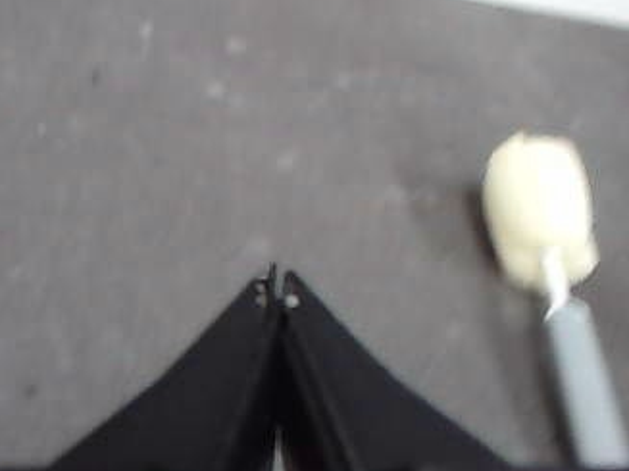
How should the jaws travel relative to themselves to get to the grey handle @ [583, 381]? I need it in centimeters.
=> Right by 13.2 cm, down by 16.4 cm, forward by 19.9 cm
